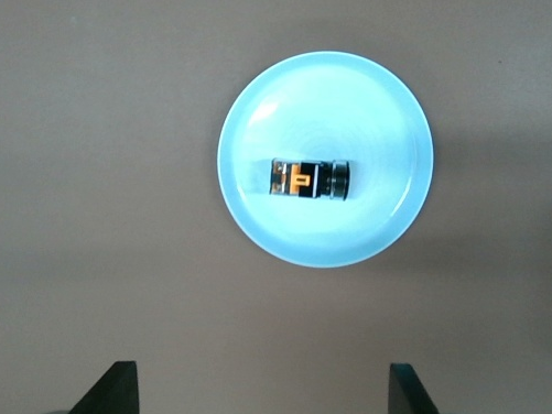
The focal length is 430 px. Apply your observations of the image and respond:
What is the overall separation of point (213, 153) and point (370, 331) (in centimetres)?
23.2

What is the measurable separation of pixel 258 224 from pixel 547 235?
0.268 m

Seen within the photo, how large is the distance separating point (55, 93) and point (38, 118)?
0.030m

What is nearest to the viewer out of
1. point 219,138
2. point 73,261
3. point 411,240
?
point 219,138

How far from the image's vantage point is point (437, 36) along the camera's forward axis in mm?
361

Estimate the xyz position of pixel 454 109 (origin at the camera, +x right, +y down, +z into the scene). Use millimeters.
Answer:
(156, -85, 371)

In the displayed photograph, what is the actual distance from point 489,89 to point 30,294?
0.484m

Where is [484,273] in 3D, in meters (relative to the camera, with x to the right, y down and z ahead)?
(0.199, 0.064, 0.397)

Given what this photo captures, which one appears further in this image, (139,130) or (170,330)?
(170,330)

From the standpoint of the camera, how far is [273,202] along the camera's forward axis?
393mm

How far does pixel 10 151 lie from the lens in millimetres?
413

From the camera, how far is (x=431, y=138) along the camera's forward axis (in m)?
0.359

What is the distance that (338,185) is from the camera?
14.19 inches

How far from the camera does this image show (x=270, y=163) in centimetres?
38.8

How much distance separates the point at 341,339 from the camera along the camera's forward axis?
423mm

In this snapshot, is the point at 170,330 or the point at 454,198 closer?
the point at 454,198

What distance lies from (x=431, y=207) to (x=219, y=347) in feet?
0.826

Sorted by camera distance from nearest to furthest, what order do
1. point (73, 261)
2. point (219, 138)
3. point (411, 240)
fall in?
point (219, 138)
point (411, 240)
point (73, 261)

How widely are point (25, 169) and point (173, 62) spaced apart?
6.98 inches

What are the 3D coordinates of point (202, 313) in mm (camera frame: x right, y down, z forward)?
(-75, 108, 430)

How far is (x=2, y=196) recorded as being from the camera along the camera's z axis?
0.423m

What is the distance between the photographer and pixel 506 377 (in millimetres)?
416

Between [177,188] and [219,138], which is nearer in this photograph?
[219,138]
